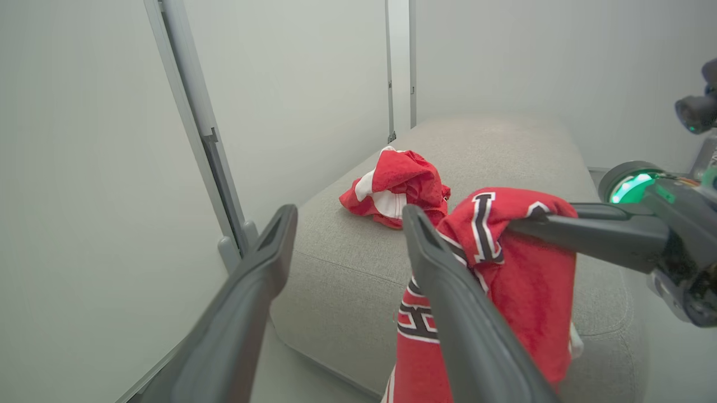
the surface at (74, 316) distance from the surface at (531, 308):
65.3 cm.
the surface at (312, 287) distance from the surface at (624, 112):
125.7 cm.
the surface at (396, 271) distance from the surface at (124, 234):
49.7 cm.
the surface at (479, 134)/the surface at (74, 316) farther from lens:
The surface at (479, 134).
